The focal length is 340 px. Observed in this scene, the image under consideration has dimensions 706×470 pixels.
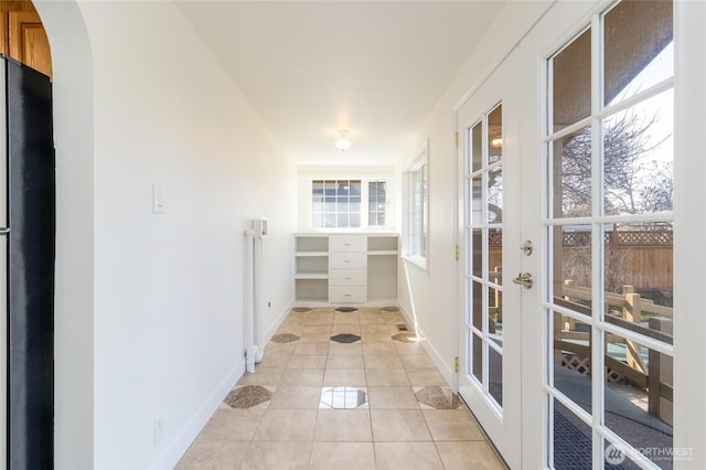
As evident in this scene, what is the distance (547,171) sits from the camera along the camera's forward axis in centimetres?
134

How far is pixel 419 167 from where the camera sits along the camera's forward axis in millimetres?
4082

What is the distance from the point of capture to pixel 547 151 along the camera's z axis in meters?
1.34

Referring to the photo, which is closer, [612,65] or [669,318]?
[669,318]

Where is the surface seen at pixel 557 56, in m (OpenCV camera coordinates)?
(0.77, -0.67, 1.28)

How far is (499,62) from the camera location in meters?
1.71

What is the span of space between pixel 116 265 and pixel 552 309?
1.65m

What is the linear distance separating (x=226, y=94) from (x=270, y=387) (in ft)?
6.96

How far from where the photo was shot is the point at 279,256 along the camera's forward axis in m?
4.24

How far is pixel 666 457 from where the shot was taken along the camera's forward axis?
86cm

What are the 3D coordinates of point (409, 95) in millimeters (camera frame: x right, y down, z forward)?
(463, -1138, 2771)

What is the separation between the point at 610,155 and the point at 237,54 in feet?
6.65

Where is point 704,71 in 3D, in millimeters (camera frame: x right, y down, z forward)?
(755, -352, 730)

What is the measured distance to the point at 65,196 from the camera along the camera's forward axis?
45.1 inches

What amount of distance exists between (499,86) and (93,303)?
6.49 ft

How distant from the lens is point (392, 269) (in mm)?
5520

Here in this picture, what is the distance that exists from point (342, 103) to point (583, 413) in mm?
2630

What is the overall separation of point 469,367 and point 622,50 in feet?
6.05

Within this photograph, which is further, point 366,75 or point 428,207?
point 428,207

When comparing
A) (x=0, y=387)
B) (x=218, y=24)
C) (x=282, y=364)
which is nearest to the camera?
(x=0, y=387)

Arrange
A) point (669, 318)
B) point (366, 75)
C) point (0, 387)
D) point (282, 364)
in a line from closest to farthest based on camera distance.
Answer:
1. point (669, 318)
2. point (0, 387)
3. point (366, 75)
4. point (282, 364)

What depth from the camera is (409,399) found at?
7.68 ft

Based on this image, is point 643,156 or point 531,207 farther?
point 531,207
